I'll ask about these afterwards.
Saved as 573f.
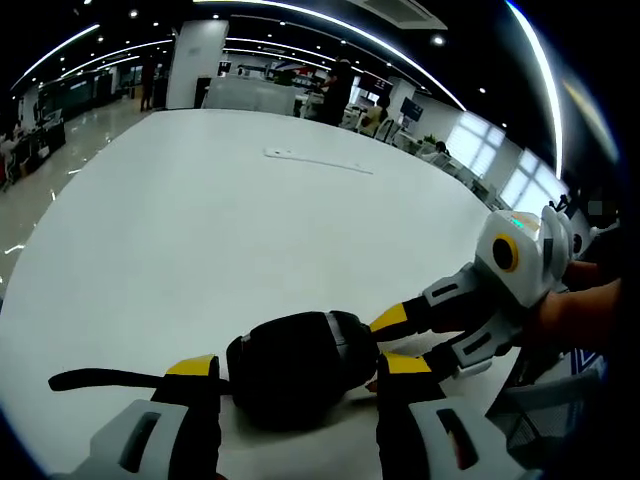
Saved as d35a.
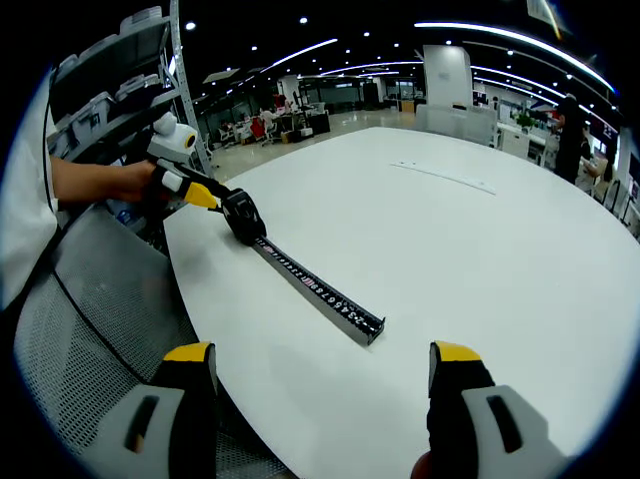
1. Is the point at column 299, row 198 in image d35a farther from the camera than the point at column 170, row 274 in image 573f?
yes
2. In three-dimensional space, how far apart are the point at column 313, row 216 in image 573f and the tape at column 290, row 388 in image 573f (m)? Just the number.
0.256
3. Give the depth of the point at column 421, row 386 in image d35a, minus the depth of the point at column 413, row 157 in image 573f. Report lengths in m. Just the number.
-1.025
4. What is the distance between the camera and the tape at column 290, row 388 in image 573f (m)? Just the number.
0.072
